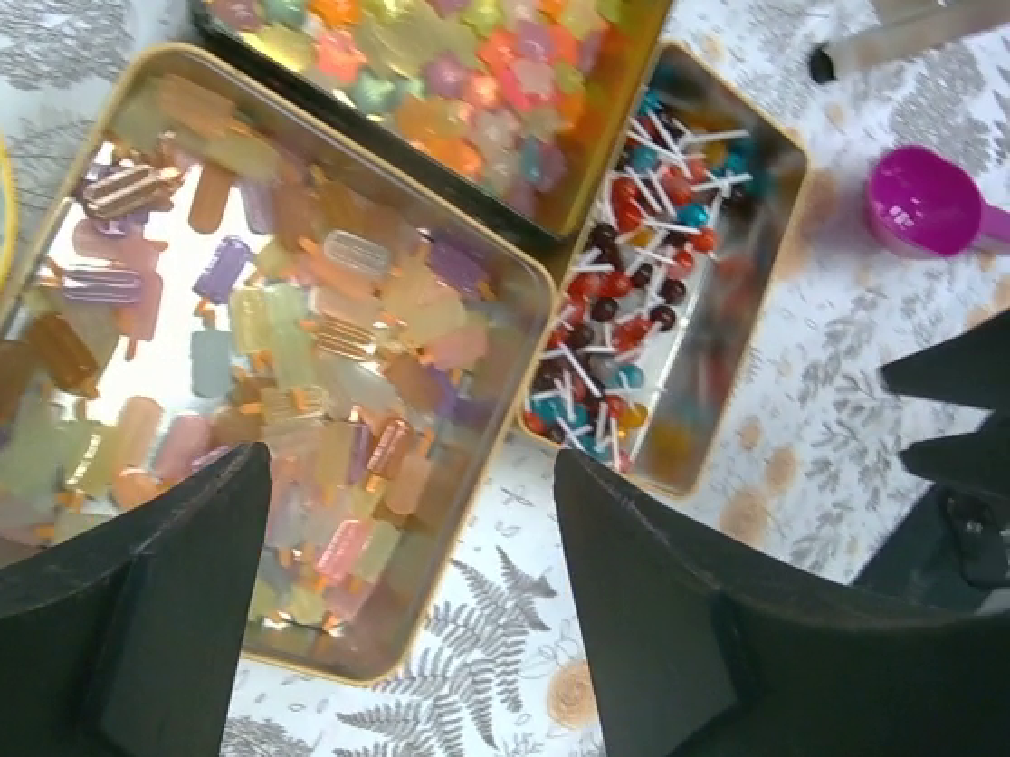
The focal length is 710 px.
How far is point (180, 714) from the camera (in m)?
0.097
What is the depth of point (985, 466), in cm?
27.8
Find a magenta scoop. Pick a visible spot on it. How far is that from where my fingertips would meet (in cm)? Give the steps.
Where the fingertips would meet: at (410, 462), depth ≈ 14.9 cm
Magenta scoop: at (927, 207), depth ≈ 44.2 cm
Ahead = object depth − fingertip depth = 44.2 − 14.9 = 29.3 cm
Right of the fingertips ≈ 32.4 cm
Down from the fingertips ≈ -12.4 cm
Distance = √(ahead² + right² + down²) = √(29.3² + 32.4² + (-12.4)²) = 45.4 cm
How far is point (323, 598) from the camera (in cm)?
31.0
